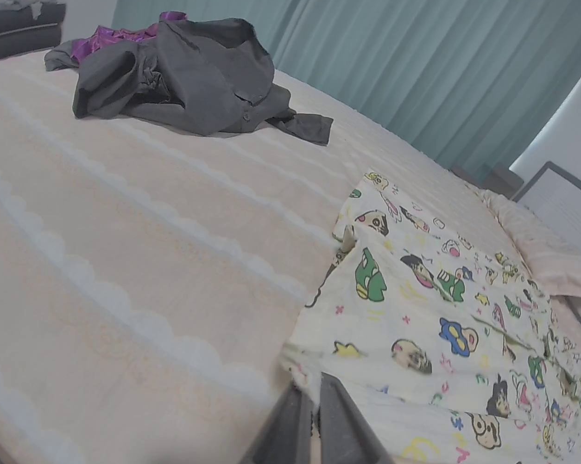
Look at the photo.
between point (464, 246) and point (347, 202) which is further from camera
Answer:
Point (464, 246)
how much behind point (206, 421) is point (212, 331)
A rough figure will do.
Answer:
3 centimetres
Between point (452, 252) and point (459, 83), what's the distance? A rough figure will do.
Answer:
150 centimetres
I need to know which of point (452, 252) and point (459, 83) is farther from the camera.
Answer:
Point (459, 83)
